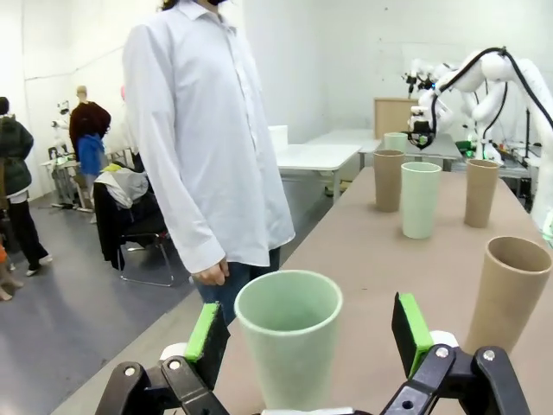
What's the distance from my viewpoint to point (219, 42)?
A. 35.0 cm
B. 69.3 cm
B
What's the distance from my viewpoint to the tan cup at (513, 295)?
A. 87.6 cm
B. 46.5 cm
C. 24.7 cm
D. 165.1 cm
C
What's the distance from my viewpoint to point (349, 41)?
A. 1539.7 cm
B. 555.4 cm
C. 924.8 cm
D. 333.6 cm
D
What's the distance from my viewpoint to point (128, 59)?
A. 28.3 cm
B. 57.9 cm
B
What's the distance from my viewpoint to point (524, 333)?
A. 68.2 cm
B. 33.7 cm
B
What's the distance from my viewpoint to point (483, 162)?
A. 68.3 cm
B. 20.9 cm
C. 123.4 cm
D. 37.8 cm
A
